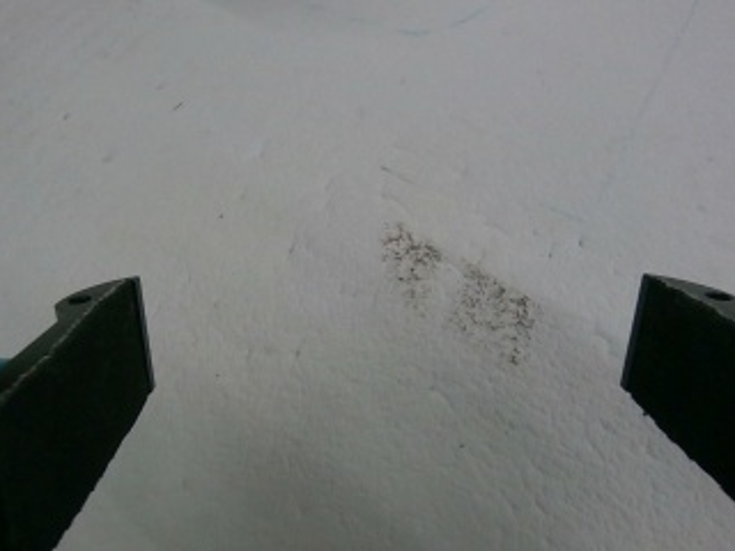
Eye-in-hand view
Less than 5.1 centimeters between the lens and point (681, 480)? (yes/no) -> No.
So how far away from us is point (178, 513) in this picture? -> ~11.7 centimeters.
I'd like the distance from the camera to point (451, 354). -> ~13.7 centimeters.
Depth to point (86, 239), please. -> ~15.4 centimeters.
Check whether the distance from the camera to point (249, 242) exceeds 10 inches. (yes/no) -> No.
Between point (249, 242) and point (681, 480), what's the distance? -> ~12.8 centimeters.
